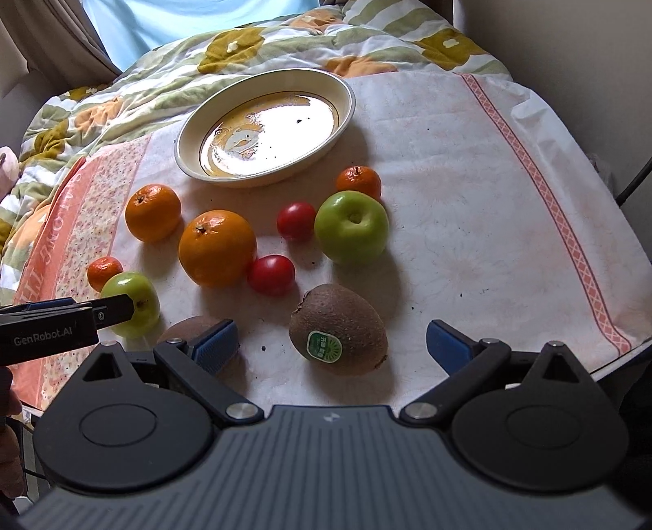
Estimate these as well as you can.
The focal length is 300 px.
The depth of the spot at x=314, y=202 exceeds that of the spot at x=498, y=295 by 64 millimeters.
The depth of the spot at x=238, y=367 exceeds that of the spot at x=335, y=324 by 34 millimeters.
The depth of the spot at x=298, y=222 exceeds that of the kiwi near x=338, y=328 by 64 millimeters.
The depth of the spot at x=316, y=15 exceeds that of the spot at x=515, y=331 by 737 millimeters.
